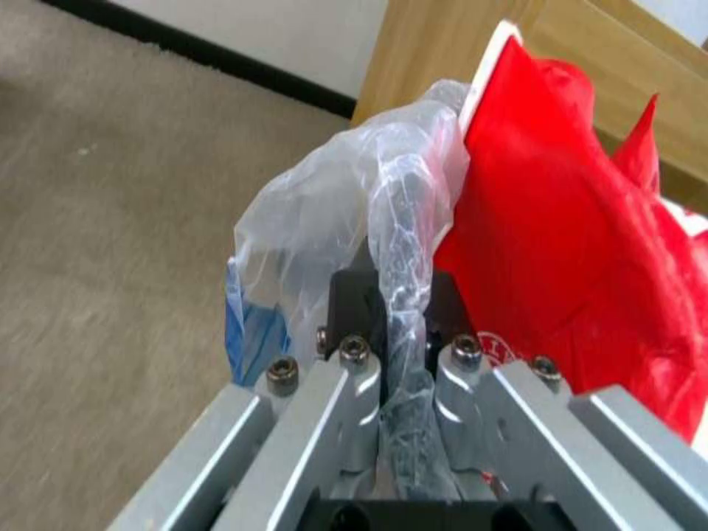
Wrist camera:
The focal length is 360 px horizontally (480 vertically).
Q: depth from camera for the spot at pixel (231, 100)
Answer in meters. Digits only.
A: 0.919
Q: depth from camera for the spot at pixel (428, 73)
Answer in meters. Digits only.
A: 0.533
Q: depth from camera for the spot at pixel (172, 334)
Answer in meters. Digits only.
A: 0.531
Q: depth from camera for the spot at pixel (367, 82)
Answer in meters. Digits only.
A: 0.797
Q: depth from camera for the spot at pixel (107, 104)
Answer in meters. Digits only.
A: 0.739
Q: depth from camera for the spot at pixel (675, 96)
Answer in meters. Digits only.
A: 0.457
